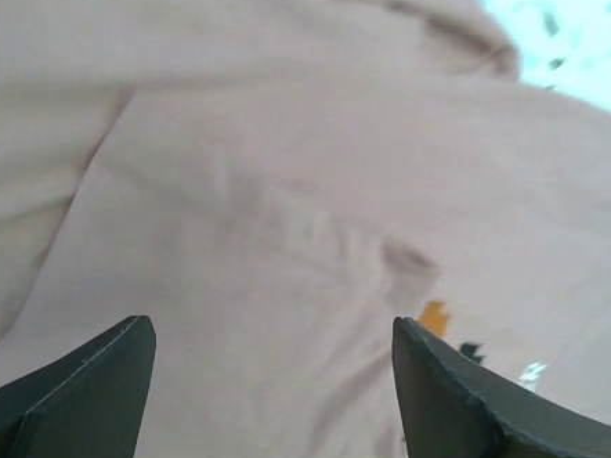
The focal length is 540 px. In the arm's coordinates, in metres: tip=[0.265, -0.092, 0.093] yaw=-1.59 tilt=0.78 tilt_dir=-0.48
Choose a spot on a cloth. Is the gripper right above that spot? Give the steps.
Cloth: pixel (243, 123)
Spot straight below the gripper: (194, 265)
Gap right in the picture ≈ 0.022 m
Gap up in the picture ≈ 0.059 m
Picture right, in the arm's axes = (cos(yaw), sin(yaw)) = (cos(-1.59), sin(-1.59)) = (-0.019, -1.000)
Picture up, in the arm's axes = (-sin(yaw), cos(yaw)) = (1.000, -0.019)
Move = gap right * picture right + gap up * picture up = 0.022 * (-0.019, -1.000) + 0.059 * (1.000, -0.019) = (0.059, -0.023) m
Goal = tip + move = (0.265, -0.092) + (0.059, -0.023) = (0.324, -0.115) m
Distance to move = sqrt(0.059^2 + (-0.023)^2) = 0.063 m
Lined up (within 0.02 m)? 0.063 >= 0.02, so no
